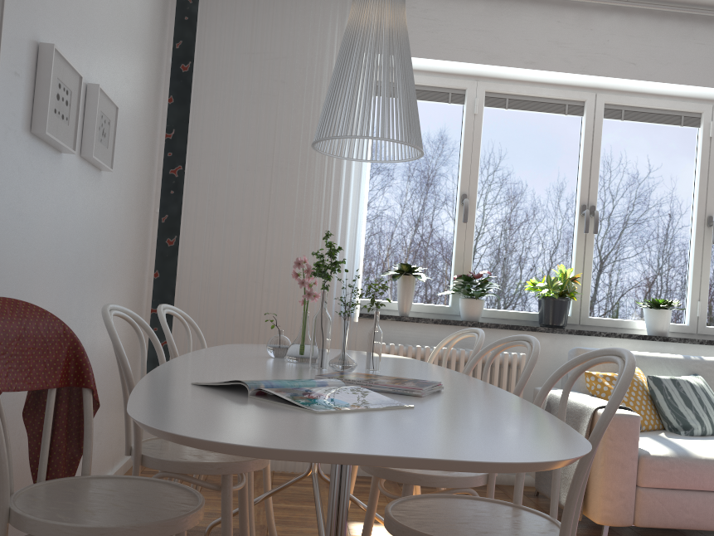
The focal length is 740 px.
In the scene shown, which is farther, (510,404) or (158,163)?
(158,163)

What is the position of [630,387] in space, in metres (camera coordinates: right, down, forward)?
(1.38, 0.61, 3.72)

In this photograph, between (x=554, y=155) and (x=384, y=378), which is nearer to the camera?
(x=384, y=378)

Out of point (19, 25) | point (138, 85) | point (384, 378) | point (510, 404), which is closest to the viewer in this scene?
point (510, 404)

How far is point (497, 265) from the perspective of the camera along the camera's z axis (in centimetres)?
460

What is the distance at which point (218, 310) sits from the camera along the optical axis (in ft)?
13.5

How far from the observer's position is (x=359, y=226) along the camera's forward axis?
13.8 ft

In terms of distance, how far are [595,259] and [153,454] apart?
3393 mm

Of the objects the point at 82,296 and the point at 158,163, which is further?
the point at 158,163

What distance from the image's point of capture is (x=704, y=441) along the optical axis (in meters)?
3.46

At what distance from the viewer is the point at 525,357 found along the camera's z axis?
4103 millimetres

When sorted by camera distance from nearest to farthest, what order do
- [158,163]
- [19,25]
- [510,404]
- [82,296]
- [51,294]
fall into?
[510,404] < [19,25] < [51,294] < [82,296] < [158,163]

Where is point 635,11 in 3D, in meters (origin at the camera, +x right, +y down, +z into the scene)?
(1.66, -1.53, 4.48)

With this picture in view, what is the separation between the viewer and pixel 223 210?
4.16 m

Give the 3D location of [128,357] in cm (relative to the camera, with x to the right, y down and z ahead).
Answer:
(-118, 46, 378)

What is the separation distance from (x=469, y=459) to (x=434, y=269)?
3600 millimetres

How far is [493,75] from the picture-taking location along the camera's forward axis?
4559 mm

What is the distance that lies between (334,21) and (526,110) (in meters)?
1.32

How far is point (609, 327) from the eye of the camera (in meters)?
4.62

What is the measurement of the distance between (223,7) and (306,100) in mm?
693

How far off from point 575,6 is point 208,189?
7.95 ft

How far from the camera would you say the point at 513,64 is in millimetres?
4403

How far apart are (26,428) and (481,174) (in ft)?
11.2
